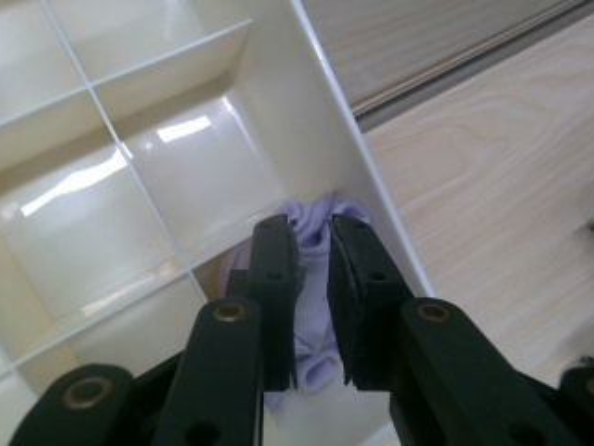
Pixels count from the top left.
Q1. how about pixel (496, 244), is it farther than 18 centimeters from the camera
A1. Yes

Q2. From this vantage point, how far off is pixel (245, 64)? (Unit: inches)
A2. 6.3 inches

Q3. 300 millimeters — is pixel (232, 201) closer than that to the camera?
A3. Yes

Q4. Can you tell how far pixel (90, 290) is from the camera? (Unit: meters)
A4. 0.158 meters

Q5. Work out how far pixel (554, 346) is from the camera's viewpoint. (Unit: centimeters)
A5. 24.7 centimeters

